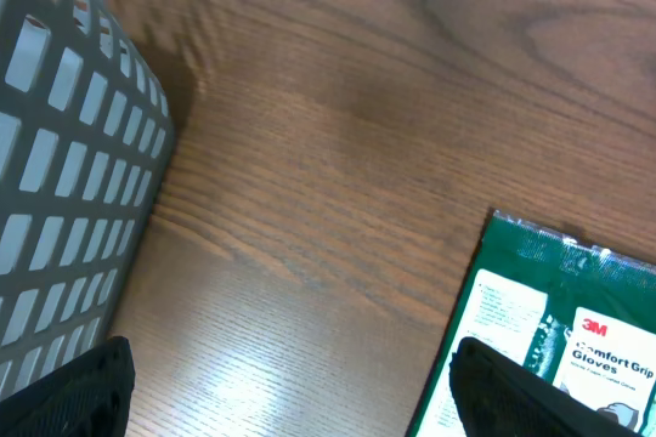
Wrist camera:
Along the gripper's forward direction, how far do the fingertips have left to the grey slotted basket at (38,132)?
8.4 cm

How big is the sideways gap from the hand to the grey slotted basket, and which way?
10.0 cm to the left

wrist camera vertical offset from the gripper axis to the grey slotted basket
3.4 cm up

